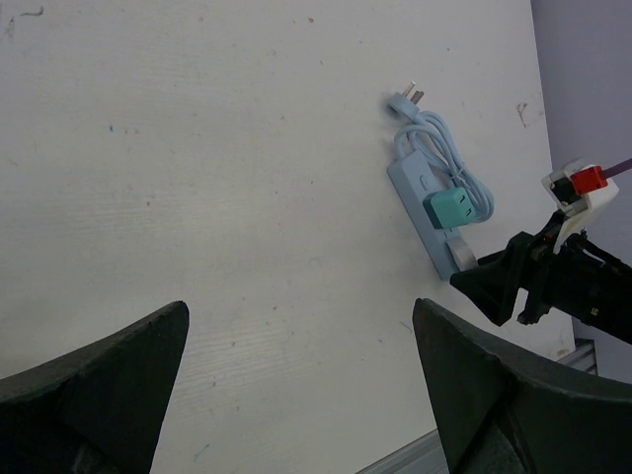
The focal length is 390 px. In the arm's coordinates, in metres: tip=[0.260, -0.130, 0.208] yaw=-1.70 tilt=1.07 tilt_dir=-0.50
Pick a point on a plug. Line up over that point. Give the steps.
Plug: pixel (448, 207)
Where the gripper would land: (173, 292)
Gap right in the picture ≈ 0.280 m
Gap up in the picture ≈ 0.092 m
Picture right, in the arm's axes = (cos(yaw), sin(yaw)) = (cos(-1.70), sin(-1.70)) = (-0.129, -0.992)
Picture up, in the arm's axes = (-sin(yaw), cos(yaw)) = (0.992, -0.129)
Move = gap right × picture right + gap up × picture up = 0.280 × (-0.129, -0.992) + 0.092 × (0.992, -0.129) = (0.055, -0.290) m
New position = tip + move = (0.260, -0.130) + (0.055, -0.290) = (0.315, -0.420) m
Length of the move = √(0.055² + (-0.290)²) = 0.295 m
Lined up to begin with (within 0.02 m)? 0.295 ≥ 0.02, so no
